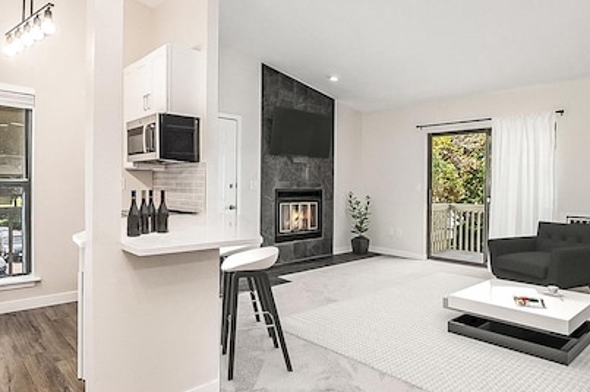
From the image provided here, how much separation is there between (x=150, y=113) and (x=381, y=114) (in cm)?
442

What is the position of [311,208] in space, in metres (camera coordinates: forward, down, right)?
(6.90, 0.20, 0.28)

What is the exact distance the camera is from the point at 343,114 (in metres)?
7.28

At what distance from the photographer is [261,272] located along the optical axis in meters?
2.75

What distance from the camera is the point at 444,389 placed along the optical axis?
2.52 metres

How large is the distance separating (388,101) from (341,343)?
4469 millimetres

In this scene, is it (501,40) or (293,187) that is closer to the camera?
(501,40)

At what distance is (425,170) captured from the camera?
21.7ft

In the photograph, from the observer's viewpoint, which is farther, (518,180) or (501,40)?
(518,180)

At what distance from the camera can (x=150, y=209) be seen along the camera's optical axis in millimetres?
2620

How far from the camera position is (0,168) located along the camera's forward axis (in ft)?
13.8

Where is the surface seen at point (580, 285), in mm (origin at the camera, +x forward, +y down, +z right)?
(4067, 872, 2775)

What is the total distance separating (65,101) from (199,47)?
5.14 ft

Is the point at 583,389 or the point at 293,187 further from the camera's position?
the point at 293,187

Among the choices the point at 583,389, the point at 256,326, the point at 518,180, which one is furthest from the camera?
the point at 518,180

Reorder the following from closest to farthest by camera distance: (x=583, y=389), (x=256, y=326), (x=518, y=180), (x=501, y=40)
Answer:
(x=583, y=389) → (x=256, y=326) → (x=501, y=40) → (x=518, y=180)

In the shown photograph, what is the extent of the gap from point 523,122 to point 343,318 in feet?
11.7

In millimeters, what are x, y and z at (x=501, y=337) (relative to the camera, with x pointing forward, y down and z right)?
(3140, 1045, 1535)

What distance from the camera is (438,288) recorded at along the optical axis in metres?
4.83

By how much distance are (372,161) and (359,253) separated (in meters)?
1.60

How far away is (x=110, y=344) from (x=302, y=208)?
4.80 m

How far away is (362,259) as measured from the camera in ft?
22.1

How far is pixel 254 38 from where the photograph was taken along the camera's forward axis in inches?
208
